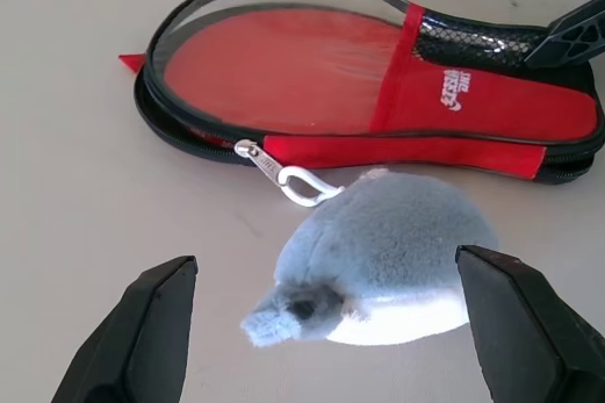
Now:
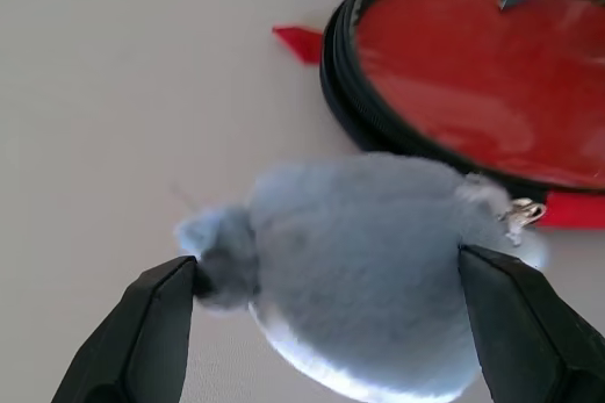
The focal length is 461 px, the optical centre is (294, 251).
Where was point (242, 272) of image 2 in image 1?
[294, 291]
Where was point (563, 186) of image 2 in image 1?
moved
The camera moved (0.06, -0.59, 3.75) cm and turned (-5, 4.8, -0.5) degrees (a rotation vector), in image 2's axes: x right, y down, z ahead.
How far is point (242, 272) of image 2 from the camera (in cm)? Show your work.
Same point in image 1: (294, 291)
Lens distortion: small
With the camera's turn undone = (294, 291) rotated by (5, -4.8, 0.5) degrees = (255, 251)
Parallax in y = 251 - 272 = -21 px
Pixels from centre = 251 - 251 = 0 px
Depth = (focal length * move down - pixels from centre * move ahead) / parallax = (461 * (-0.59) - 0 * 3.75) / (-21) = (-271.99 - 0) / (-21) = -271.99 / (-21) = 13.0 cm
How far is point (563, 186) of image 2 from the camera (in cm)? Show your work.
Same point in image 1: it moved, so can't triangulate
Estimated depth ≈ 18.2 cm
